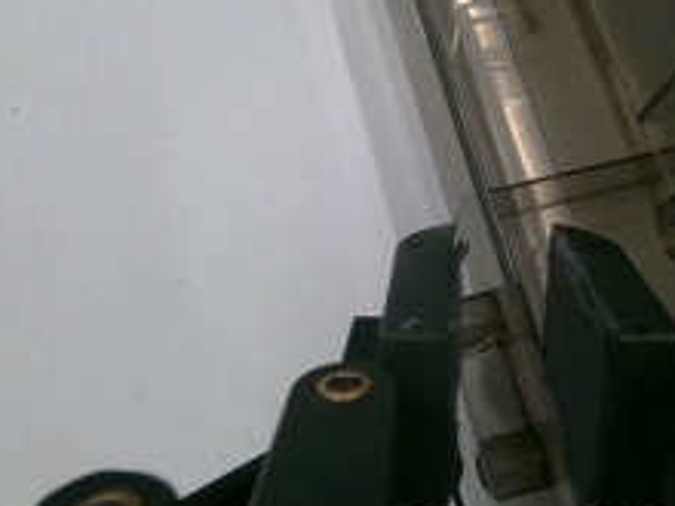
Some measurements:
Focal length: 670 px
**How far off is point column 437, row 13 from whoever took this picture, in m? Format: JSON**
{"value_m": 0.160}

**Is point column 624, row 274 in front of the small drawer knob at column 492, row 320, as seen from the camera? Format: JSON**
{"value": true}

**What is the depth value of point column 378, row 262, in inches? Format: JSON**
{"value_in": 5.6}

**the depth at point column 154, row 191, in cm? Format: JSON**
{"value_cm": 15.1}

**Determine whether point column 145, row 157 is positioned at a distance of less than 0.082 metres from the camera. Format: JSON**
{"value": false}

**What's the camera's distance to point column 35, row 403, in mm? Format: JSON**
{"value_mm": 139}

